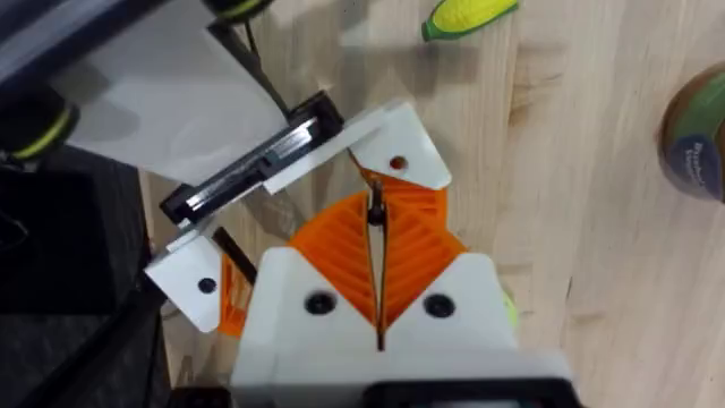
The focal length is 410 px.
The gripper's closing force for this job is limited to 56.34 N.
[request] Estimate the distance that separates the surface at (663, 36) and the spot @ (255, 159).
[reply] 38.5 cm
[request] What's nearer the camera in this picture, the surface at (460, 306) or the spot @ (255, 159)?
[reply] the surface at (460, 306)
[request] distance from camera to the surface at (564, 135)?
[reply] 39.9 cm
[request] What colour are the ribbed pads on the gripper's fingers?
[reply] Orange
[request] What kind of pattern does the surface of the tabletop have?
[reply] Wood grain
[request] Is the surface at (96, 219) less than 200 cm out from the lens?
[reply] yep
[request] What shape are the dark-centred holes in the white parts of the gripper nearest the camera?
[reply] Round
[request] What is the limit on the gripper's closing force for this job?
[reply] 56.34 N
